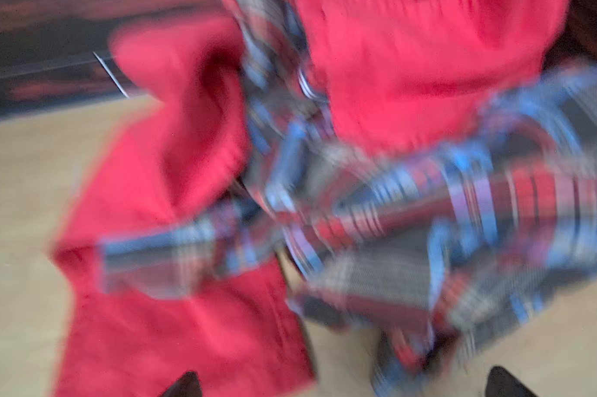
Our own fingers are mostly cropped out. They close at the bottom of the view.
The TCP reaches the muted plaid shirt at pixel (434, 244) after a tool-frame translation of fifty millimetres to the right, eleven millimetres up and sixty-two millimetres forward.
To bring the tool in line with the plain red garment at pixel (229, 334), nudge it left.
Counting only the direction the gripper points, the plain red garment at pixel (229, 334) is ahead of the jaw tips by eighty-six millimetres.
